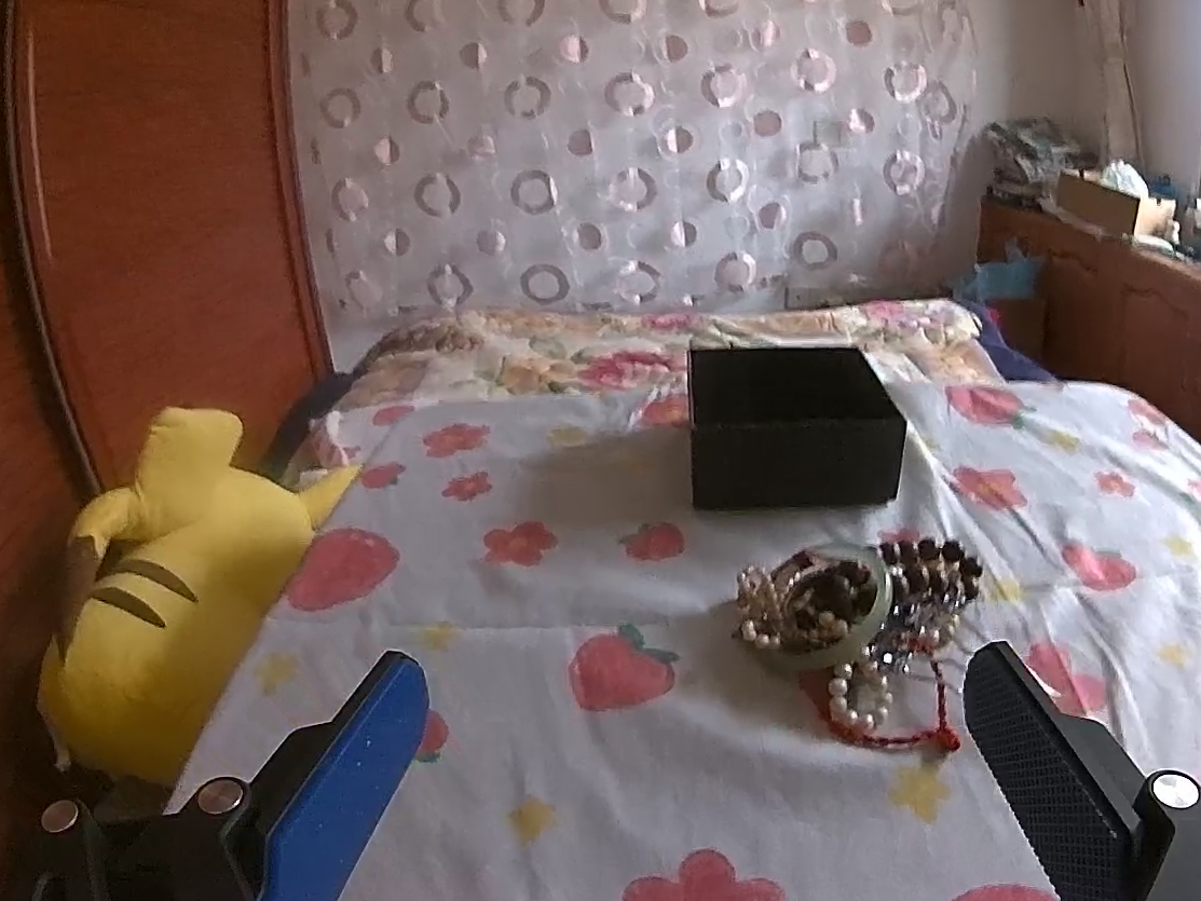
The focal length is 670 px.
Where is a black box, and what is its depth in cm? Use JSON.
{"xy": [808, 407], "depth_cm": 49.5}
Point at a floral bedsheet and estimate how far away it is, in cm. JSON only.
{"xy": [491, 353], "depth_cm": 130.5}
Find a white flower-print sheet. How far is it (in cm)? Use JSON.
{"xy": [629, 889], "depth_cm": 20.2}
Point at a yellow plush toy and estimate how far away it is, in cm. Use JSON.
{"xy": [149, 645], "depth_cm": 39.9}
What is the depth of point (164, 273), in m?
0.700
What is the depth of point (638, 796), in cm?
23.9
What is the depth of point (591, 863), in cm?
21.1
